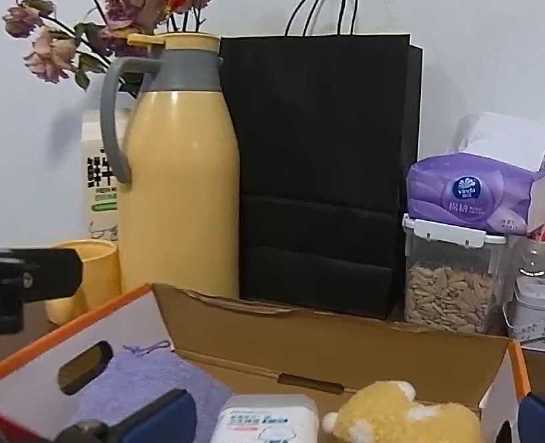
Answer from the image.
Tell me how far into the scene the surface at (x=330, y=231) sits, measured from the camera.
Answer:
Around 0.58 m.
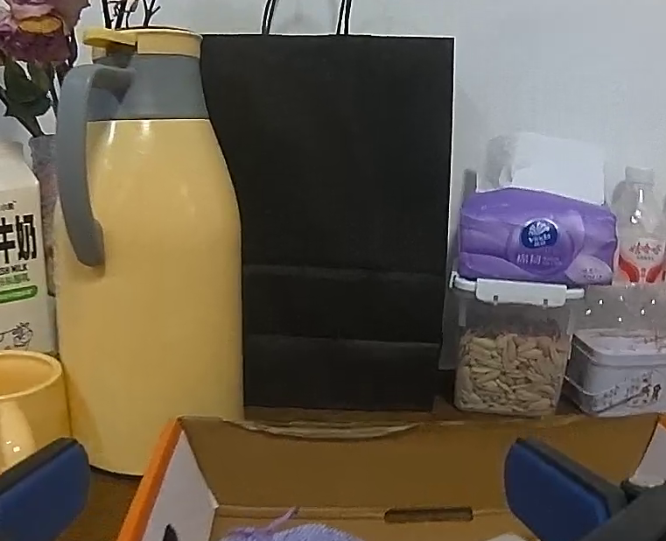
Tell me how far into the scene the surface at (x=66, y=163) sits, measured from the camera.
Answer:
Around 0.36 m.
